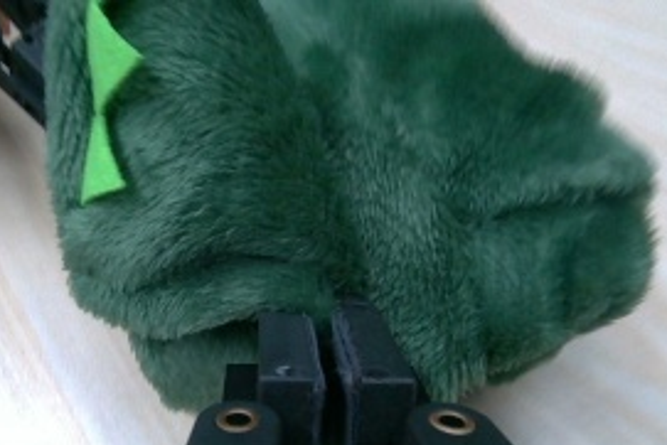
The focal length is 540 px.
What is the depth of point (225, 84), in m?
0.092
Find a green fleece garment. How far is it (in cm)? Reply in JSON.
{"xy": [360, 156], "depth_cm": 12.1}
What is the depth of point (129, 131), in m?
0.114
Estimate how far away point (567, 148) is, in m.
0.097
